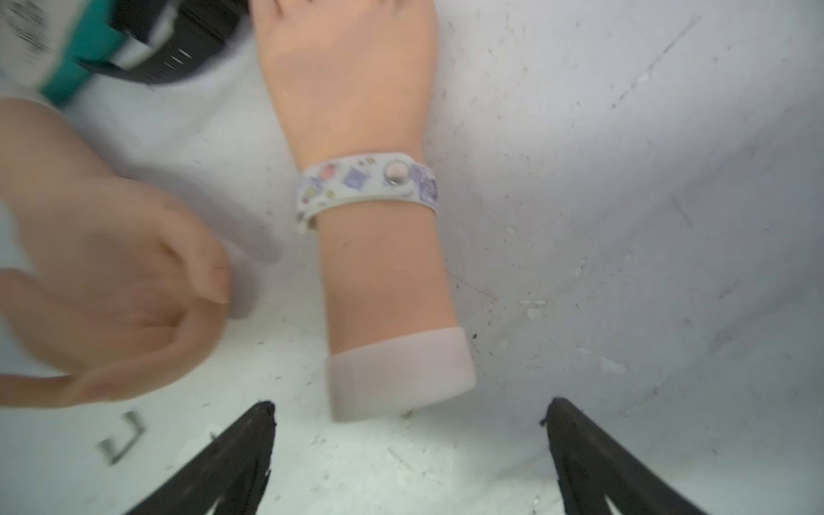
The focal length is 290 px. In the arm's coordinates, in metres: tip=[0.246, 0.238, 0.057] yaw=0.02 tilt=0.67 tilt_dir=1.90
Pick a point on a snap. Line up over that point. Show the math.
Snap: at (394, 174)
Spot straight below the gripper: (428, 383)
Error right in the image ≈ -0.003 m
Error up in the image ≈ 0.075 m
Image right, in the arm's axes = (cos(yaw), sin(yaw)) = (cos(0.02), sin(0.02)) = (1.000, 0.020)
Image up, in the arm's axes = (-sin(yaw), cos(yaw)) = (-0.020, 1.000)
Move = error right · image right + error up · image up = -0.003 · (1.000, 0.020) + 0.075 · (-0.020, 1.000) = (-0.005, 0.075) m
Target = tip + move = (0.246, 0.238) + (-0.005, 0.075) = (0.241, 0.313) m
Distance to move = √((-0.005)² + 0.075²) = 0.075 m
Already lined up (within 0.02 m)? 0.075 ≥ 0.02, so no
